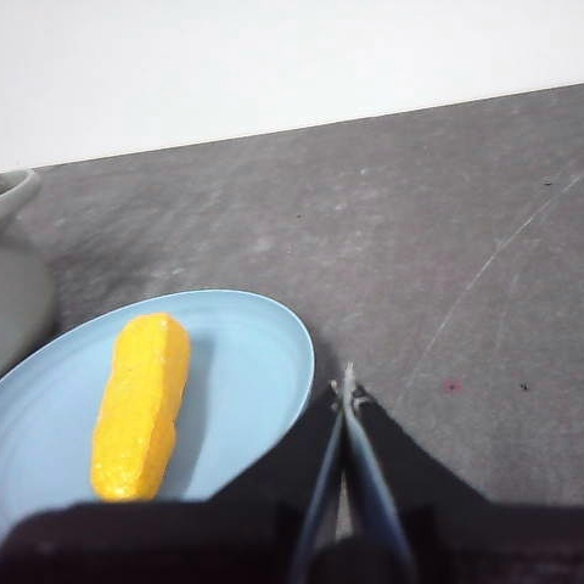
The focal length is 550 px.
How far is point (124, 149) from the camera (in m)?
0.80
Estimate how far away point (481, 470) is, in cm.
24.8
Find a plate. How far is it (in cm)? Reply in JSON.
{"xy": [251, 353], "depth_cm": 34.5}
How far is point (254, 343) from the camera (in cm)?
35.2
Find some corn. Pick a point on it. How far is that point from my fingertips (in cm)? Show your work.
Where the fingertips would meet: pixel (345, 395), depth ≈ 13.4 cm
Corn: pixel (139, 406), depth ≈ 27.1 cm
Ahead = object depth − fingertip depth = 27.1 − 13.4 = 13.7 cm
Right of the fingertips ≈ -10.1 cm
Down from the fingertips ≈ 3.2 cm
Straight-line distance = √(ahead² + right² + down²) = √(13.7² + (-10.1)² + 3.2²) = 17.3 cm
